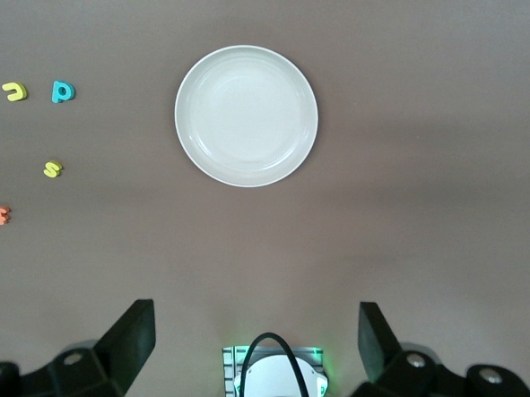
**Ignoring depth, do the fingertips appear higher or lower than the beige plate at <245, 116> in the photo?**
lower

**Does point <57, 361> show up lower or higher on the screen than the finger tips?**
lower

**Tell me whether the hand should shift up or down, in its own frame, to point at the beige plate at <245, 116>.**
up

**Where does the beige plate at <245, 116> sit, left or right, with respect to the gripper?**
left

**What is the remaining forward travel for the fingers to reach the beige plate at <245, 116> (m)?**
0.353 metres

